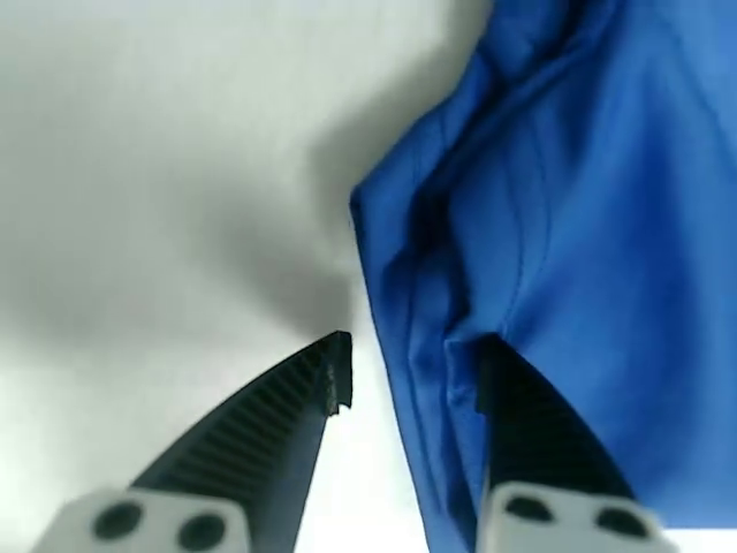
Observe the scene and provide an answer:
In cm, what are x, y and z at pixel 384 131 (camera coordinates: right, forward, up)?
(0.1, 10.8, 3.0)

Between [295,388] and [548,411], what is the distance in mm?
50

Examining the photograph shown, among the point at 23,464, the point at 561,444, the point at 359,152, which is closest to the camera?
the point at 561,444

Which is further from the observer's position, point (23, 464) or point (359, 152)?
point (23, 464)

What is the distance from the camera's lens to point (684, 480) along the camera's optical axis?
5.42 inches

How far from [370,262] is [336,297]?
0.014 metres

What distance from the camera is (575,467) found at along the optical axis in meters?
0.083

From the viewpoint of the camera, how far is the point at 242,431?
0.095 m

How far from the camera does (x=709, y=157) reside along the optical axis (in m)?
0.107

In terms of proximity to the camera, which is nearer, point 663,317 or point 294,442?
point 294,442

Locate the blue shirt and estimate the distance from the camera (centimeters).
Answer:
[599, 230], 11.6 centimeters

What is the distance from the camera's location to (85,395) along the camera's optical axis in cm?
13.0

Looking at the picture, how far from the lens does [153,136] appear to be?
0.353ft

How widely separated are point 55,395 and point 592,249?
0.134 metres

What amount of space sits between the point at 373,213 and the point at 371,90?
0.025 meters

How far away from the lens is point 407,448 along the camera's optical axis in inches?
5.10

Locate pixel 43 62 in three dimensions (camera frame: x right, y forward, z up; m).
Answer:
(-0.067, 0.102, 0.042)

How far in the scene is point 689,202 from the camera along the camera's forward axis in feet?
0.362
